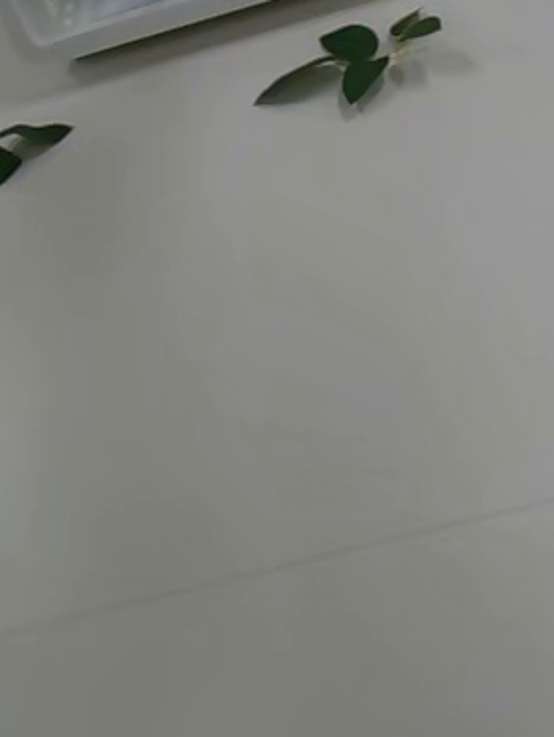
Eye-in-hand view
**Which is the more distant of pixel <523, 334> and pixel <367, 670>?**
pixel <523, 334>

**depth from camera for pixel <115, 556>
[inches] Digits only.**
16.8

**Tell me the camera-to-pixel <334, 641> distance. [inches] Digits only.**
14.6

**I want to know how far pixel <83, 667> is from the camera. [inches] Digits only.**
15.4

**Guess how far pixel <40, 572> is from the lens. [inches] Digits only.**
16.9

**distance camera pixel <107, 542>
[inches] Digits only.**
17.0

